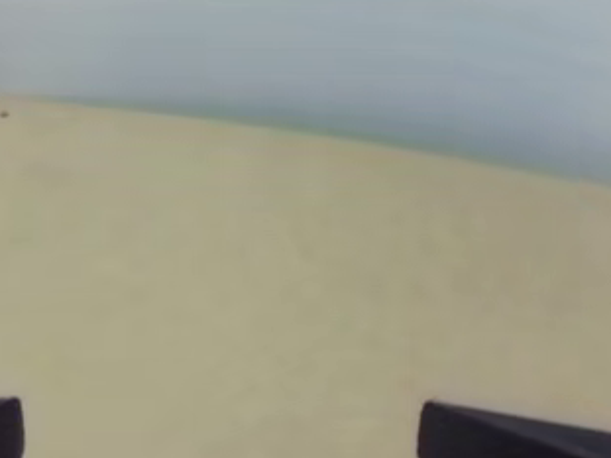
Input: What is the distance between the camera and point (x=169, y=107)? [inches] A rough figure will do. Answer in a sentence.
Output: In this image, the depth of point (x=169, y=107) is roughly 21 inches.
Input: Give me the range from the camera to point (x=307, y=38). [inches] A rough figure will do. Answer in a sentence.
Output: The estimated depth of point (x=307, y=38) from the camera is 20 inches.
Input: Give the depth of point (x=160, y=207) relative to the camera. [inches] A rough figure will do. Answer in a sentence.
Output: From the viewpoint of this photo, point (x=160, y=207) is 18 inches away.
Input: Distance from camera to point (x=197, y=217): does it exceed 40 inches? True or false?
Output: False.
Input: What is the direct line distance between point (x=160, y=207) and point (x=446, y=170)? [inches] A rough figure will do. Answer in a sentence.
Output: The distance from point (x=160, y=207) to point (x=446, y=170) is 9 inches.
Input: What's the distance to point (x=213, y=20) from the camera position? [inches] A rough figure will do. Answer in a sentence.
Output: The z-distance from the camera to point (x=213, y=20) is 20 inches.
